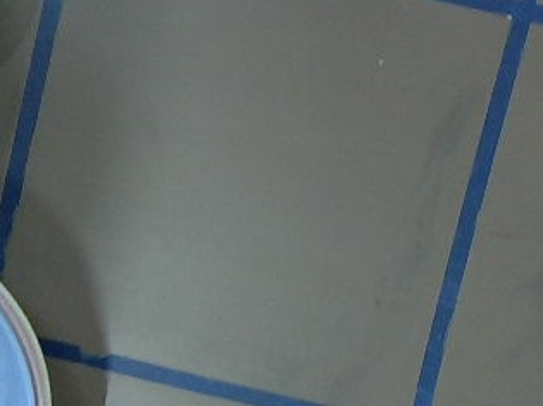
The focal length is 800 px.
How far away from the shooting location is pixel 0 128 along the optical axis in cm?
45.8

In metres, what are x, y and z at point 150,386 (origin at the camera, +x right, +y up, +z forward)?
(-0.067, -0.102, 0.452)

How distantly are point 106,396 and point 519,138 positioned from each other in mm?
269

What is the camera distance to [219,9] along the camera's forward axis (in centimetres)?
44.0

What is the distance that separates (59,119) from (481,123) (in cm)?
22.9

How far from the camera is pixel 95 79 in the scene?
45.0 cm

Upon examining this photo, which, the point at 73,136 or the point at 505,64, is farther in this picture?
the point at 73,136

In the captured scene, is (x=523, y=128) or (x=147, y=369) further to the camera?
(x=147, y=369)

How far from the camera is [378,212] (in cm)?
43.2

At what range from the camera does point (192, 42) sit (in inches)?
17.42

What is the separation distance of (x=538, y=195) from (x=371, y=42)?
12.2 cm

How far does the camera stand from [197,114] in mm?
444

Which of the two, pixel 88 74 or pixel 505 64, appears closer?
pixel 505 64

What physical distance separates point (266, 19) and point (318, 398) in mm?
208

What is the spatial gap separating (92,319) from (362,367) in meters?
0.152

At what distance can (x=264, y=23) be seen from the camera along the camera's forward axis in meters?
0.437

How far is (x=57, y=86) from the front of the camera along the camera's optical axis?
45.3 centimetres

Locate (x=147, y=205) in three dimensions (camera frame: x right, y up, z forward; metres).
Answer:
(-0.067, -0.002, 0.449)

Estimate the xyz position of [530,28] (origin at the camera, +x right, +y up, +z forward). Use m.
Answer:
(0.137, 0.093, 0.418)

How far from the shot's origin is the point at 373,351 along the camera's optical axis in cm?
43.5

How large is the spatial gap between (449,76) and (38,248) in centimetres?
24.3
